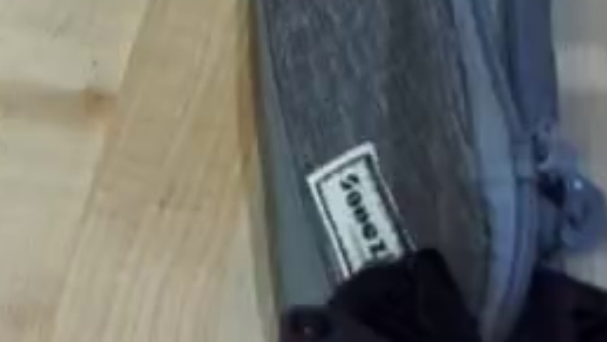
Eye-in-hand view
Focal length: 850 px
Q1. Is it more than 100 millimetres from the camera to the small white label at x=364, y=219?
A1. yes

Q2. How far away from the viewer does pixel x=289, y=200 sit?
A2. 243 millimetres, roughly.

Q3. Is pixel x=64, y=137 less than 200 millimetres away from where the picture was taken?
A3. no

